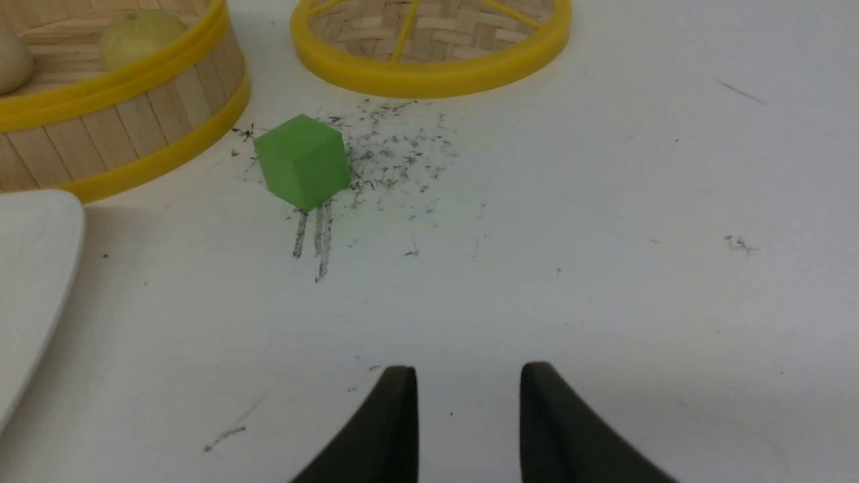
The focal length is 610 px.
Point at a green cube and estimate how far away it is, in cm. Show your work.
Location: (303, 168)
Opposite edges: (285, 122), (325, 202)
Size in pixels = √((325 − 285)² + (202 − 122)²) = 89 px
True size ≈ 4.7 cm
Distance from the camera = focal length × true size / size in pixels = 610 × 4.7 / 89 = 32.2 cm
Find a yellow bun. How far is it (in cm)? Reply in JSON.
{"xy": [139, 37], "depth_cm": 37.7}
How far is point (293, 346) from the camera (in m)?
0.263
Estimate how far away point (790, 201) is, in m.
0.317
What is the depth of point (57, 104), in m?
0.306
